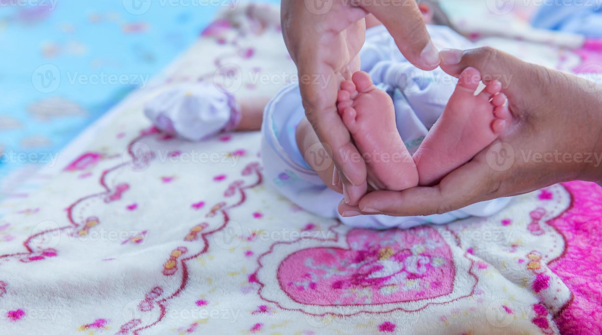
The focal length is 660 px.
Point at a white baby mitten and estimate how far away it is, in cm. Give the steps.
Position in the image: (194, 110)
Edge pixels: (144, 110), (239, 110)
Apparent size = 239 − 144 = 95 px
True size ≈ 8.0 cm
Distance from the camera = focal length × true size / apparent size = 660 × 8.0 / 95 = 55.6 cm
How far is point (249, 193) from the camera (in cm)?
48.4
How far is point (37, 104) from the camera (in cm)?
62.8
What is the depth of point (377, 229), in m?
0.44
